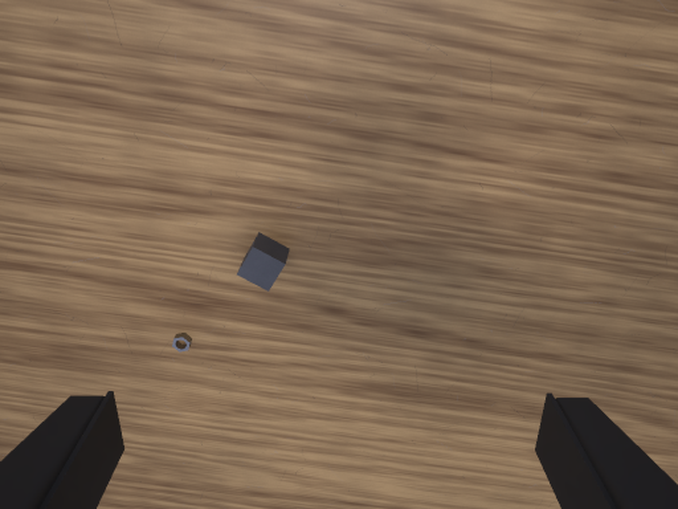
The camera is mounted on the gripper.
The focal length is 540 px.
The sideways correction needed to align the end effector with the cube is 0.047 m to the left.
The approach depth from the fingertips to pixel (330, 475) is about 0.275 m.
The cube lies at roughly 0.370 m from the camera.
